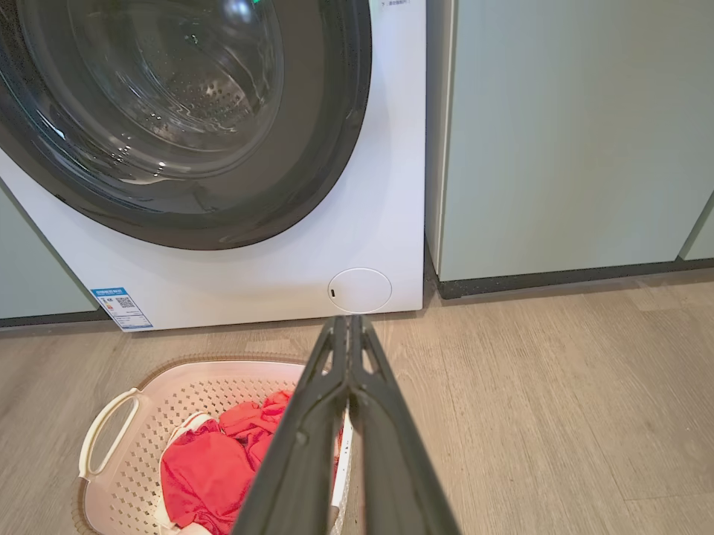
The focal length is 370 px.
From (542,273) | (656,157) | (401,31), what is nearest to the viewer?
(401,31)

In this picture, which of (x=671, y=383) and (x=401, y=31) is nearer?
(x=401, y=31)

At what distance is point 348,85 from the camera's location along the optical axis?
1.313ft

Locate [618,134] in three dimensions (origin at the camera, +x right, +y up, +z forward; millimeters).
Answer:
(357, 183, 503)

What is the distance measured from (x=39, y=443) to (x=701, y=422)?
40.63 inches

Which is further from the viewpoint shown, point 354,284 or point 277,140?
point 354,284

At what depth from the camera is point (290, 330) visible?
2.361 ft

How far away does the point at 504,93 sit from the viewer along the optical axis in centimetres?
46.1

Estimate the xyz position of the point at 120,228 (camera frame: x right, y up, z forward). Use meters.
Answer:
(-0.349, 0.057, 0.522)

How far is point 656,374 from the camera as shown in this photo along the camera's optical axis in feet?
1.90

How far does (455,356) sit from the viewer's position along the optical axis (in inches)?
25.35

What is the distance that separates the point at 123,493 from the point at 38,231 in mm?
439

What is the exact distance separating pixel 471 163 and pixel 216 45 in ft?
1.18

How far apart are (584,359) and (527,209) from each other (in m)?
0.27

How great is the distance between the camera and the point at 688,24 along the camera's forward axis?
1.381ft

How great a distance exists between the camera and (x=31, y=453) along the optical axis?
0.57 metres

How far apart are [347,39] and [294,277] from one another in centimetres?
37.4

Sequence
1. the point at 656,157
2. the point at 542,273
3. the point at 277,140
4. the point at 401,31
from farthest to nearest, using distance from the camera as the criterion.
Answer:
the point at 542,273, the point at 656,157, the point at 277,140, the point at 401,31

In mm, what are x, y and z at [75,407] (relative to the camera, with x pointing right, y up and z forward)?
(-512, -255, 635)

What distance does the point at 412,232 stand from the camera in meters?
0.58

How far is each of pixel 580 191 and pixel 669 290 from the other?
1.112 feet

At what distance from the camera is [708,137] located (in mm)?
514

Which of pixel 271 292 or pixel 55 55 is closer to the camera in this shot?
pixel 55 55
